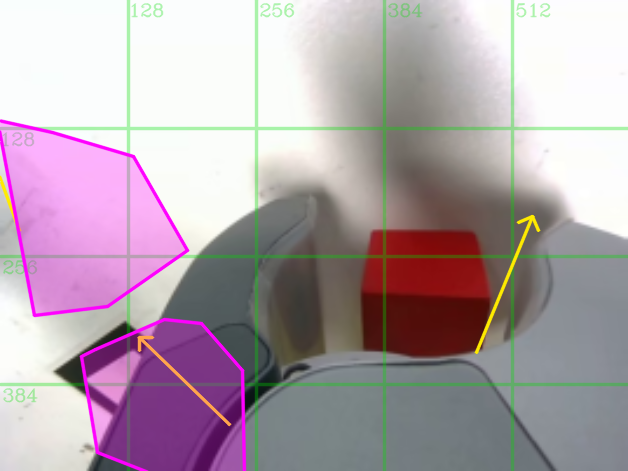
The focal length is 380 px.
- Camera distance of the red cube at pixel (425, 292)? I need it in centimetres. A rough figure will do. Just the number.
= 12
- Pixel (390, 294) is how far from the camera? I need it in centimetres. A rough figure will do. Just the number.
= 12
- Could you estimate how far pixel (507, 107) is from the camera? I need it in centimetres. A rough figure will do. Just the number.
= 12
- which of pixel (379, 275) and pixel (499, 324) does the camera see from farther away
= pixel (499, 324)
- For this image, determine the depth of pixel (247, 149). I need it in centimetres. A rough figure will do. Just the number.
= 15
